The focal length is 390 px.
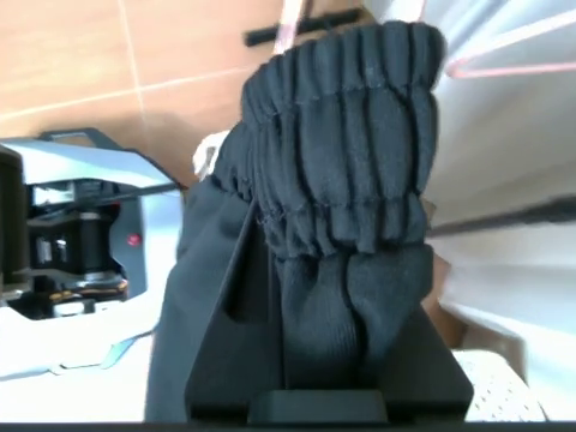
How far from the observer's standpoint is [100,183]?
92.6 cm

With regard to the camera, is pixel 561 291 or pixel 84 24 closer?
pixel 561 291

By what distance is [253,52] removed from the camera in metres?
1.210

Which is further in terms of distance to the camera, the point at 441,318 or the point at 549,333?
the point at 441,318

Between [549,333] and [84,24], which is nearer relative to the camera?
[549,333]

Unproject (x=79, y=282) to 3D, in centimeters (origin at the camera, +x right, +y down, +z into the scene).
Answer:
(-50.9, 16.3, 92.6)

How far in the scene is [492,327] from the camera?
1064 millimetres

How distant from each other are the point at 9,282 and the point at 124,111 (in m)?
0.848

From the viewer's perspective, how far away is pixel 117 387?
42.20 inches

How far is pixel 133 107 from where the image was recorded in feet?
3.787

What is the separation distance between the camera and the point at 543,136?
752 mm

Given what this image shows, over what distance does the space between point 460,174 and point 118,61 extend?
1054mm

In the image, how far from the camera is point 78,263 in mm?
910

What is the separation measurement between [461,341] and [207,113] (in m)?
1.040

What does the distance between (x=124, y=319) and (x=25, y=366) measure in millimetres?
250

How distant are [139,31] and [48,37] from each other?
10.79 inches

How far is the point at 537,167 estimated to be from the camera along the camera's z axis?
78.0 cm

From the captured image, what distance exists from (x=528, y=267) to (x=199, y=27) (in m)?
1.126

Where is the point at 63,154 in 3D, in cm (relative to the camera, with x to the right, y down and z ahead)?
(-53.7, -14.8, 90.3)

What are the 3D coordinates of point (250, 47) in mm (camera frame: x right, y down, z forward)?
(-118, -527, 1211)

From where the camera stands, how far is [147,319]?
90.2 centimetres
